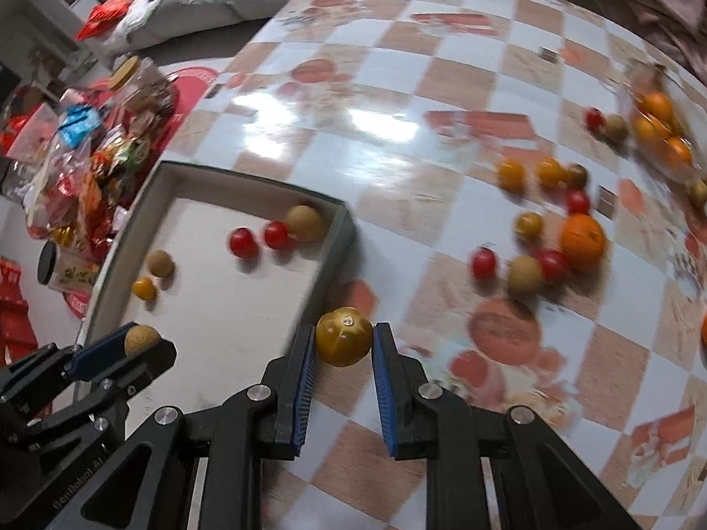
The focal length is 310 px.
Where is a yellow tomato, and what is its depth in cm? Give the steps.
Pixel: (342, 331)
Edges: (344, 307), (344, 366)
Size in the image = 366 - 307 = 59 px
Actual size ~ 2.2 cm
Depth = focal length * actual size / size in the image = 310 * 2.2 / 59 = 11.6 cm
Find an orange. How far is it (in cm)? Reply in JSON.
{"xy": [582, 241], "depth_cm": 14.9}
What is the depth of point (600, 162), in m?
0.180
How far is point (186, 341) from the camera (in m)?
0.224
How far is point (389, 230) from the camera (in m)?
0.214
